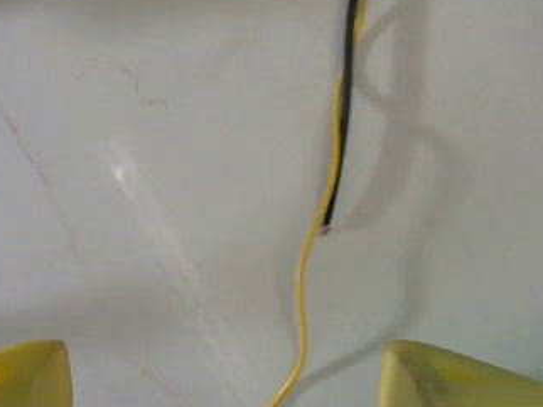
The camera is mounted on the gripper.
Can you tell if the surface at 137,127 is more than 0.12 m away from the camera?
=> yes
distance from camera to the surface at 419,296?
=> I'd say 0.212 m.
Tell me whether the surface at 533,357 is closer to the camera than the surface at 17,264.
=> yes
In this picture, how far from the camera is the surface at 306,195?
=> Close to 0.218 m.
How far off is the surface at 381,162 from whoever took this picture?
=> Roughly 0.213 m.
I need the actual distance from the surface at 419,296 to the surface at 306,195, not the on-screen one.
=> roughly 0.047 m
